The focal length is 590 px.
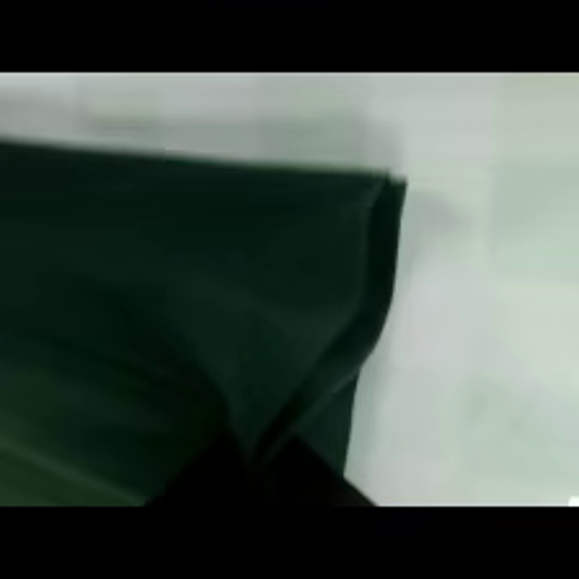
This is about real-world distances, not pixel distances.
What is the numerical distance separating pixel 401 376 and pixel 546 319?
0.182 ft

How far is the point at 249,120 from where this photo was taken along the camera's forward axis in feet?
0.706

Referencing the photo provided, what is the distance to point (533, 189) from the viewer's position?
0.186m

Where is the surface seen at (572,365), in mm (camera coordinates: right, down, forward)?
(109, 15, 201)

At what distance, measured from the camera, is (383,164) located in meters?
0.201

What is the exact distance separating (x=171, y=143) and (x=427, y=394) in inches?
5.48

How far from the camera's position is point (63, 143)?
0.252 m

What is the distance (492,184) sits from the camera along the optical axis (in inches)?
7.51

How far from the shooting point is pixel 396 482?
252 mm

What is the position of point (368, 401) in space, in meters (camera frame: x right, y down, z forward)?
(0.047, 0.033, 0.241)

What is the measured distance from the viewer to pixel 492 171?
0.620ft

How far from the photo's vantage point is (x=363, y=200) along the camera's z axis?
0.680ft

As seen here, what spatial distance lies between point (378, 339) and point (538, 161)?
82 millimetres

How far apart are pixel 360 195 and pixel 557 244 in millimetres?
65

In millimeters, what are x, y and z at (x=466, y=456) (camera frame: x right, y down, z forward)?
(84, 53, 232)

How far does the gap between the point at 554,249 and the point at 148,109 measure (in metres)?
0.154

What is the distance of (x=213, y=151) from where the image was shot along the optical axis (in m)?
0.226

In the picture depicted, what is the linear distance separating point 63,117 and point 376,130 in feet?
0.431
